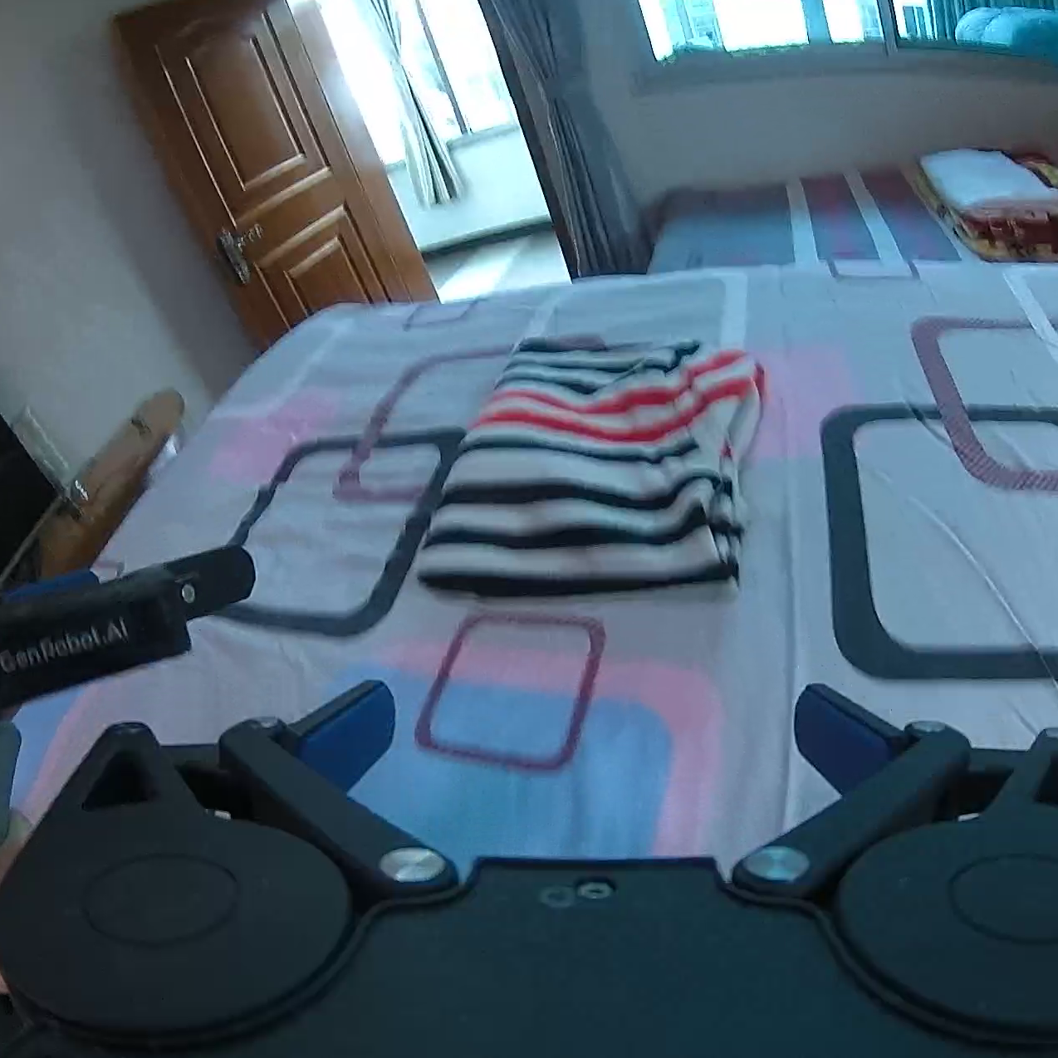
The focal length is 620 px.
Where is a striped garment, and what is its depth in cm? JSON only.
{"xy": [596, 467], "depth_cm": 44.4}
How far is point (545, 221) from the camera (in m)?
3.19
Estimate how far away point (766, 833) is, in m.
0.28
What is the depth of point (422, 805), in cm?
33.9
